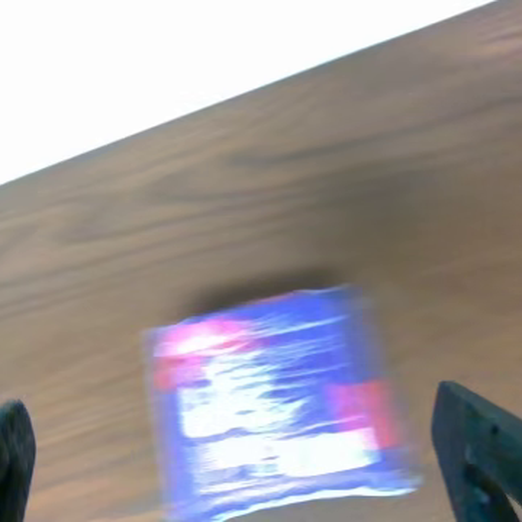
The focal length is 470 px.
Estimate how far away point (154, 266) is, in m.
0.407
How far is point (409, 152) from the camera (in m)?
0.385
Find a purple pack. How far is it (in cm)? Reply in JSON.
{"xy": [273, 411], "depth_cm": 27.8}
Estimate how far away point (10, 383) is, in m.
0.399
